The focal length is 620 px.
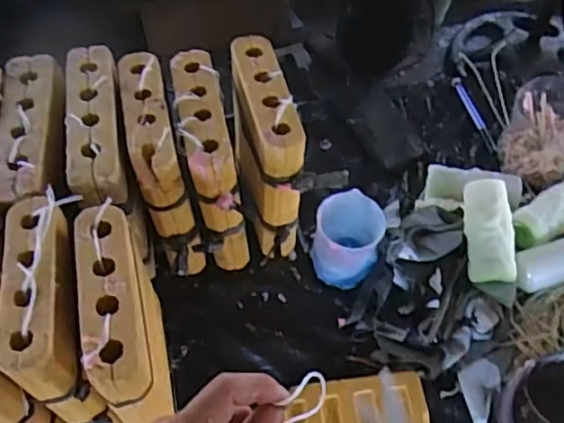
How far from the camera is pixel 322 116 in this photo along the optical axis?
86.1 centimetres

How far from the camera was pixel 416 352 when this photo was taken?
2.142 feet

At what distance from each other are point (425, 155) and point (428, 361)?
291 mm

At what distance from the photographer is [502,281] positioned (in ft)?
2.177

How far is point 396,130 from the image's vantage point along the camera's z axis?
0.847 m

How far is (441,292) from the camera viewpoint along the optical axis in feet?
2.230

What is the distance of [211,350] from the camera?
683 mm

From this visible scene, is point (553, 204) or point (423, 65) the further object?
point (423, 65)

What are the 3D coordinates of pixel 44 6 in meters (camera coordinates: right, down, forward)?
(-0.779, -0.672, 2.031)

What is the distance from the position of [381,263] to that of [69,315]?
349mm

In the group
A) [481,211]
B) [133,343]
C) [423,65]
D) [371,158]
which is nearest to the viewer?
[133,343]

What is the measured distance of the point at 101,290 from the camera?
0.502 meters

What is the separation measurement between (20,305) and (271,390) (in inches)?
9.69

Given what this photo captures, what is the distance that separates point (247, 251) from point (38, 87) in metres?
0.294

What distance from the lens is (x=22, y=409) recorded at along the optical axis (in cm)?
50.8

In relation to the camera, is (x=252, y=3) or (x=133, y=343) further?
(x=252, y=3)

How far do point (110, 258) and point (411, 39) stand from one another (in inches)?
63.85

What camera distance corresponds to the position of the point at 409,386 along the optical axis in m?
0.638

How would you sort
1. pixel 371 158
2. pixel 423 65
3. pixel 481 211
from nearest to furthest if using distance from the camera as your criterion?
1. pixel 481 211
2. pixel 371 158
3. pixel 423 65

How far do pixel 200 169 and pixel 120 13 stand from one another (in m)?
1.473

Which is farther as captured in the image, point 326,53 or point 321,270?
point 326,53

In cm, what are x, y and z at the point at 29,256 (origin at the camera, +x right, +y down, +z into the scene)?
(-21.2, 3.7, 51.9)

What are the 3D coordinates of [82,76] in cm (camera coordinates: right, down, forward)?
(-20.6, -13.9, 63.8)
